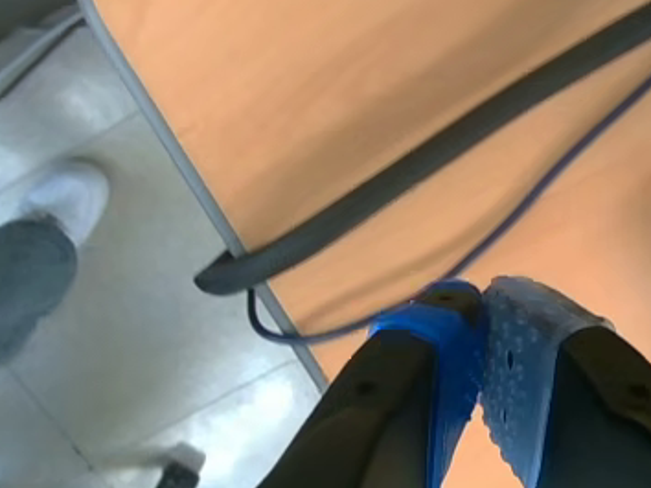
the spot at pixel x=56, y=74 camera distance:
104.7 centimetres
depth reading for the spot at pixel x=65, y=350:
117.5 centimetres
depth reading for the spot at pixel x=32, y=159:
108.1 centimetres
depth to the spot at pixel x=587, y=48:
30.9 centimetres
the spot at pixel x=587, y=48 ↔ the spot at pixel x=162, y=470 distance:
111.1 centimetres
